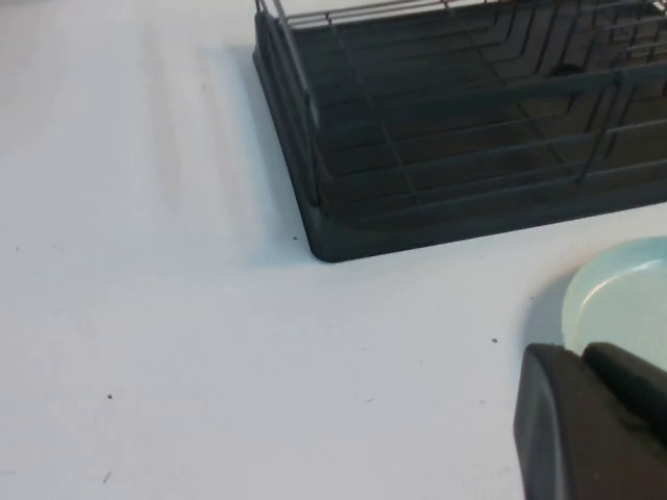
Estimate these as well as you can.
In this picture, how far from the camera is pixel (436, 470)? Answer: 358 mm.
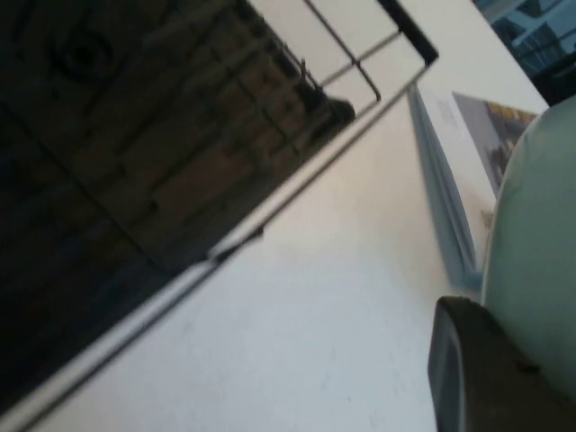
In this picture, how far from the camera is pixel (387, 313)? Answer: 410 mm.
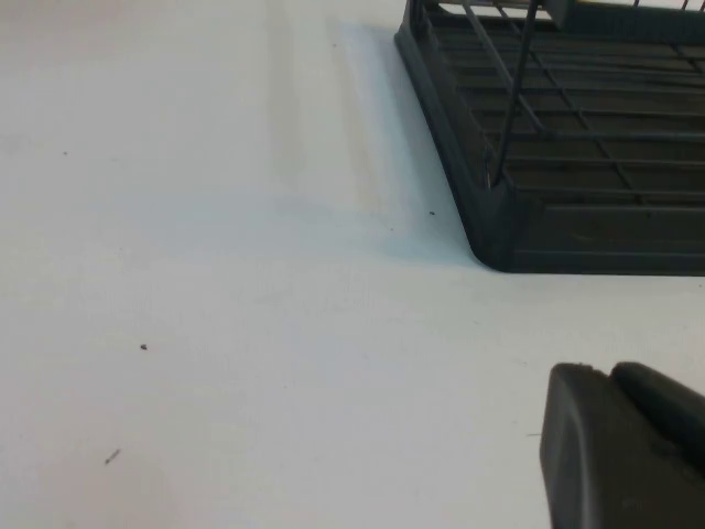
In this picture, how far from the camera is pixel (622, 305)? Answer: 321 mm.
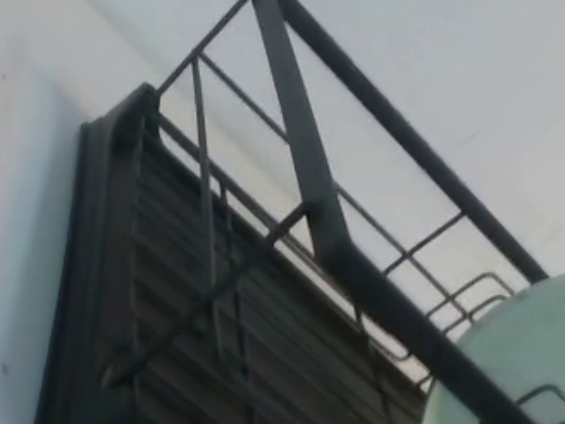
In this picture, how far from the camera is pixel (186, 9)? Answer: 756 mm.
